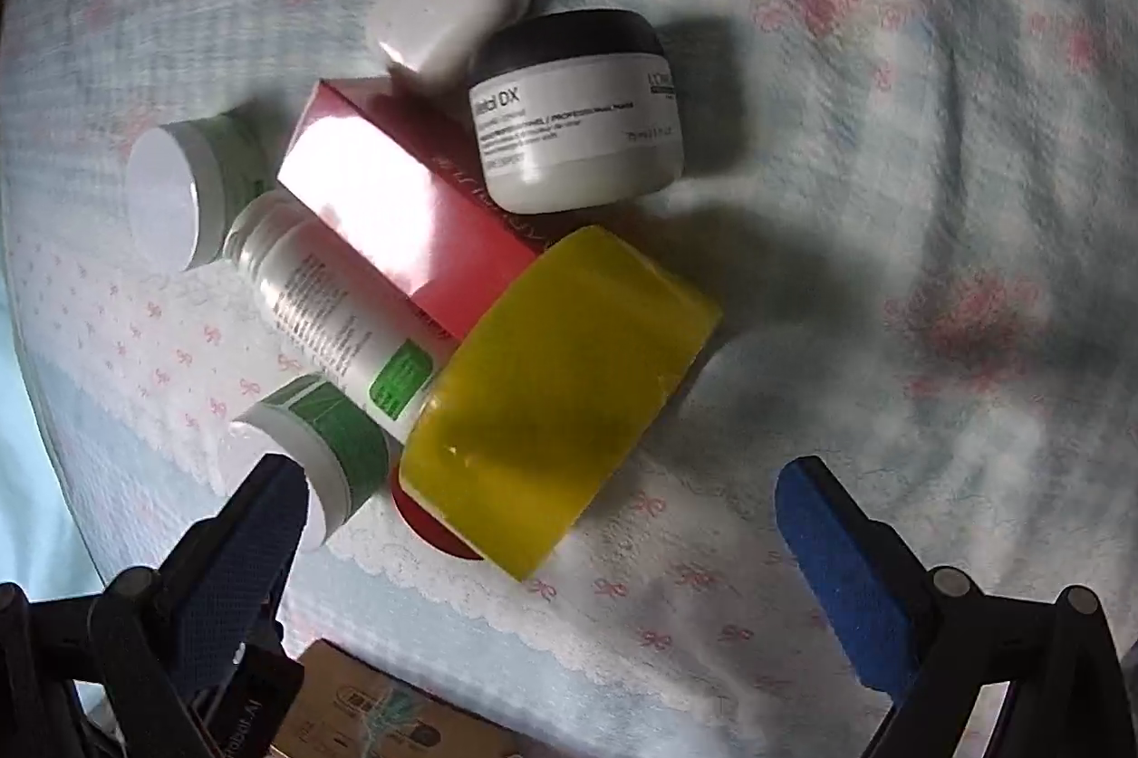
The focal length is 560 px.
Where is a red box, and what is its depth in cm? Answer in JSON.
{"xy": [378, 160], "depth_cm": 16.1}
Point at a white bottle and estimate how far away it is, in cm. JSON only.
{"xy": [352, 324], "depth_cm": 18.2}
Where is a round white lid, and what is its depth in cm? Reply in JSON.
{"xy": [171, 177], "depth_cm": 19.6}
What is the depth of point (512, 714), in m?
0.292
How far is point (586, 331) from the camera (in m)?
0.120
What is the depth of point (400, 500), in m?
0.204
